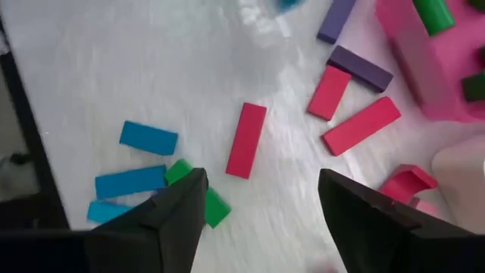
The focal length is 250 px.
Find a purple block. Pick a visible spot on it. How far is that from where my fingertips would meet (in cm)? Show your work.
Where the fingertips would meet: at (265, 178), depth ≈ 10.9 cm
Purple block: at (344, 60), depth ≈ 29.3 cm
Forward = object depth - fingertip depth = 29.3 - 10.9 = 18.4 cm
Right of the fingertips ≈ 11.2 cm
Down from the fingertips ≈ -10.9 cm
Distance = √(forward² + right² + down²) = √(18.4² + 11.2² + (-10.9)²) = 24.1 cm
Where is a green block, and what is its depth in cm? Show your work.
Location: (180, 169)
Opposite edges: (167, 181), (186, 163)
Size in pixels = √((186 - 167)² + (181 - 163)²) = 26 px
Real size ≈ 3.2 cm
Depth = focal length × real size / size in pixels = 250 × 3.2 / 26 = 30.8 cm
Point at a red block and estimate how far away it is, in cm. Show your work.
Location: (253, 113)
Opposite edges: (237, 175), (255, 106)
Size in pixels = √((255 - 237)² + (175 - 106)²) = 71 px
Real size ≈ 8.6 cm
Depth = focal length × real size / size in pixels = 250 × 8.6 / 71 = 30.3 cm
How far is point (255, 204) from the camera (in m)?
0.306
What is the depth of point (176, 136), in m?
0.298
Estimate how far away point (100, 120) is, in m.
0.332
